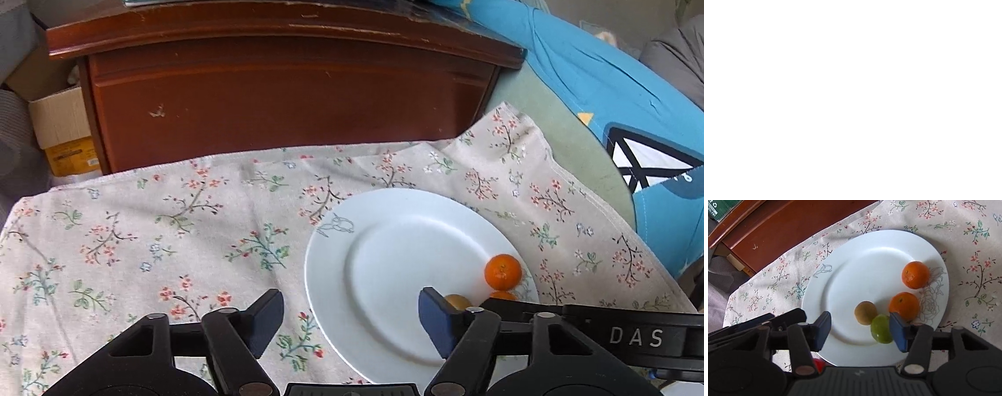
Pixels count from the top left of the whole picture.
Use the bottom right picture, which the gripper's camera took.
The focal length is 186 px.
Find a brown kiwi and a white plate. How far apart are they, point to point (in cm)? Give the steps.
Brown kiwi: at (865, 311), depth ≈ 20.4 cm
White plate: at (851, 269), depth ≈ 28.2 cm
Gap across the image ≈ 5.3 cm
Depth gap = 28.2 − 20.4 = 7.8 cm
Straight-line distance = √(gap across the image² + depth gap²) = √(5.3² + 7.8²) = 9.4 cm
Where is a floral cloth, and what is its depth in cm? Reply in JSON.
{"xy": [986, 244], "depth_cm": 20.4}
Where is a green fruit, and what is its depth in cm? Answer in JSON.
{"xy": [881, 329], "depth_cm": 17.7}
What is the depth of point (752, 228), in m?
0.326
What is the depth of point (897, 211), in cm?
31.3
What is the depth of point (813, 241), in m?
0.371
